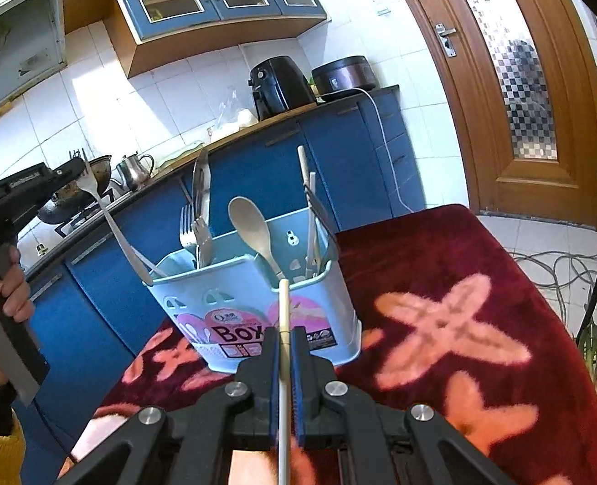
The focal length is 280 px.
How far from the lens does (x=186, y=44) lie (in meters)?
0.93

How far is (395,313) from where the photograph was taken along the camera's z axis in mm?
279

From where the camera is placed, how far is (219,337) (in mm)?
258

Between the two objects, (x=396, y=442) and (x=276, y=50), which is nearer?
(x=396, y=442)

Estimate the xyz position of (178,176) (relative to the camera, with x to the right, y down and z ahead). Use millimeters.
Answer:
(-315, -182, 683)

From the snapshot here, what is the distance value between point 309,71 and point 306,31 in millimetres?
282

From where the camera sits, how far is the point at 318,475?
0.486 feet

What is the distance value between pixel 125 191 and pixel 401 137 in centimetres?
134.4

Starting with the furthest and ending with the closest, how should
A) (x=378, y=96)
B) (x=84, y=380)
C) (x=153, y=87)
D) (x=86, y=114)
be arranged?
(x=378, y=96), (x=153, y=87), (x=86, y=114), (x=84, y=380)

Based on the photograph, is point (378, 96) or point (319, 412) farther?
point (378, 96)

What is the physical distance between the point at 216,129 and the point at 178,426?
3.833 ft

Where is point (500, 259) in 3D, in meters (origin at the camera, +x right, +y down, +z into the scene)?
(0.247, 0.015, 0.276)

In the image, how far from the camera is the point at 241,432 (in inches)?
2.37

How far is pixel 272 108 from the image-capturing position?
1124 millimetres

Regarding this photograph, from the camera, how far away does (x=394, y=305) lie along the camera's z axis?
0.29m

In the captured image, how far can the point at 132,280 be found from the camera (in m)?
0.62

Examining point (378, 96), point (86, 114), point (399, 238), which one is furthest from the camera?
point (378, 96)

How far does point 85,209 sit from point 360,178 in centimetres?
106.1

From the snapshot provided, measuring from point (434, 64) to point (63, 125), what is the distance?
1.71 metres

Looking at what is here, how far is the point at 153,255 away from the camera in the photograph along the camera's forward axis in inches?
25.86

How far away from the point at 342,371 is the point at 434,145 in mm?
1470

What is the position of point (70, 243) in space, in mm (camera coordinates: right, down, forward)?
(-542, -10, 507)

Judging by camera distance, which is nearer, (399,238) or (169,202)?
(399,238)
